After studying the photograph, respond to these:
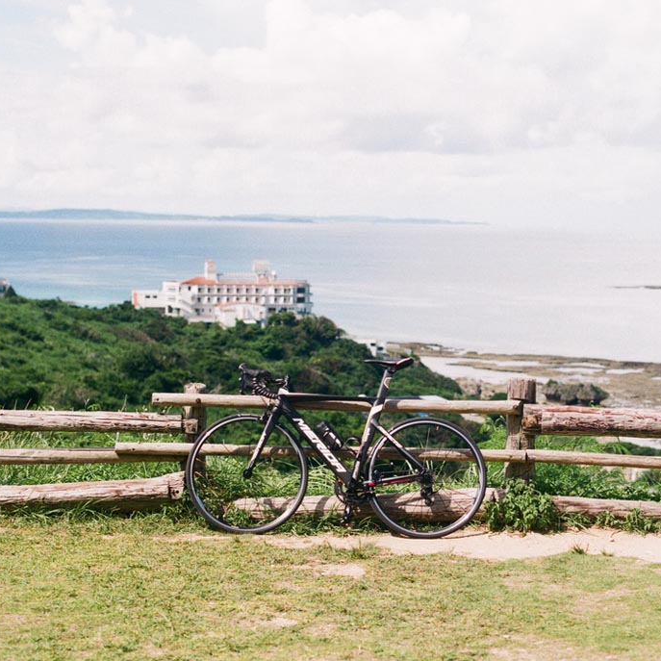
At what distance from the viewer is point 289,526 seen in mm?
7255

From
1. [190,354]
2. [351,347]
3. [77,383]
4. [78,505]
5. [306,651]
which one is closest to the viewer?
[306,651]

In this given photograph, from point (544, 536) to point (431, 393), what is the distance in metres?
45.9

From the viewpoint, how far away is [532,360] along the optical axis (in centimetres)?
7304

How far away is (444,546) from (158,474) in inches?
105

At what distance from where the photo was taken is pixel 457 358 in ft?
243

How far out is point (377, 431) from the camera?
741 cm

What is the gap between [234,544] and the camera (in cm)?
679

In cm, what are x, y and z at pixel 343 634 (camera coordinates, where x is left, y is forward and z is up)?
(-7, 503, -163)

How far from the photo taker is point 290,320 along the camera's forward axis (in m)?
78.7

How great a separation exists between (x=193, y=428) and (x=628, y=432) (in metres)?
3.51

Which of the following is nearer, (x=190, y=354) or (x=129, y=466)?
(x=129, y=466)

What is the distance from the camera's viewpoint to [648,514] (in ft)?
24.5

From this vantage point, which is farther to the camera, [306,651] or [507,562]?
[507,562]

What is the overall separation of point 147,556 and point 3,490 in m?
1.63

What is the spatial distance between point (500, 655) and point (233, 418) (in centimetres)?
323

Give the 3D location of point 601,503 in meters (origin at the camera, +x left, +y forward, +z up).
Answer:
(-2.18, 7.51, -1.39)

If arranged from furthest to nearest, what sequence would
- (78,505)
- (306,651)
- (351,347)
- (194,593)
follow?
(351,347) > (78,505) > (194,593) > (306,651)

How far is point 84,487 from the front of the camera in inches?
290

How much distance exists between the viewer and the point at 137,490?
732 centimetres

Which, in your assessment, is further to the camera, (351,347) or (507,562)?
(351,347)

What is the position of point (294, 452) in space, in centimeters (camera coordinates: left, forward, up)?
(29, 752, -98)

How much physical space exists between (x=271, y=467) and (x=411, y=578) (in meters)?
2.20
